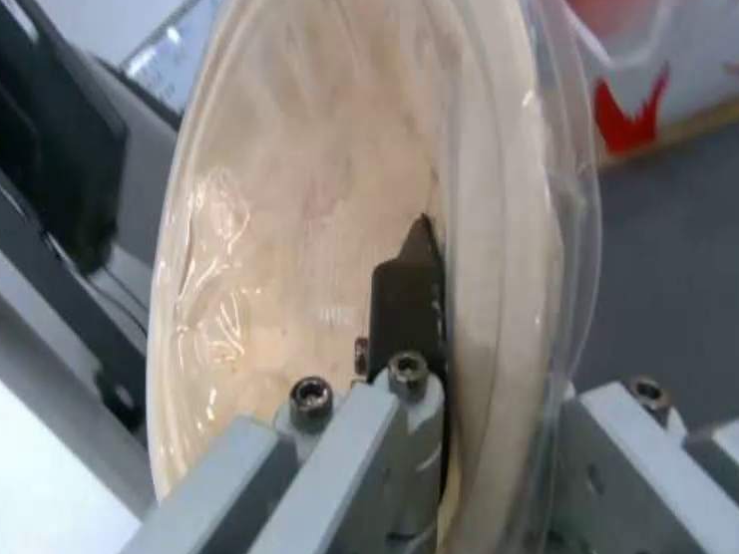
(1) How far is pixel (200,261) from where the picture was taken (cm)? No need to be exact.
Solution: 20 cm
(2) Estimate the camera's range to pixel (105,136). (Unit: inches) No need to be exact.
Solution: 23 in
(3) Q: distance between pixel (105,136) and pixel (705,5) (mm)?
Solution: 630 mm
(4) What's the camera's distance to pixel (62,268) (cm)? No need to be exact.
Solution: 69 cm
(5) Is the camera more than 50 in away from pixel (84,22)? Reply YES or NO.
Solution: YES
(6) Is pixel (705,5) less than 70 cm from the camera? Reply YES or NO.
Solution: YES
